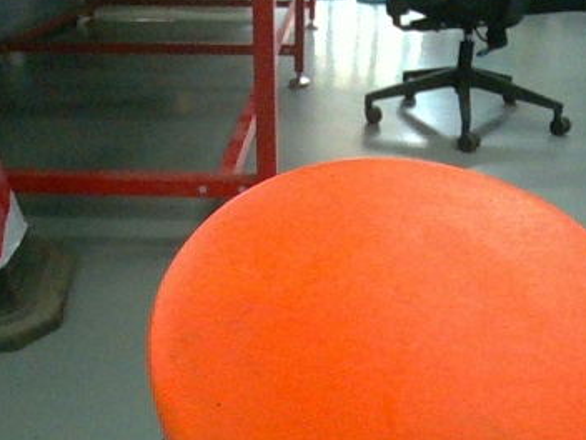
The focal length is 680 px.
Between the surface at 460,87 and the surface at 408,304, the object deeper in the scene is the surface at 460,87.
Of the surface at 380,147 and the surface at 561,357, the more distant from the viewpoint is the surface at 380,147.
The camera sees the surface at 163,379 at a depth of 6.0 centimeters.
